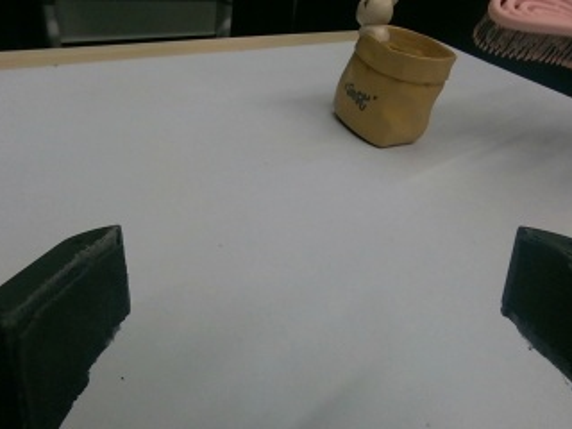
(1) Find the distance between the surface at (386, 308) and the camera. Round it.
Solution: 20 cm, roughly.
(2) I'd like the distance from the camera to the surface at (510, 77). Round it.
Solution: Its depth is about 57 cm.
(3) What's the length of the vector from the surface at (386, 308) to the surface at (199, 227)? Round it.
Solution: I'd say 11 cm.
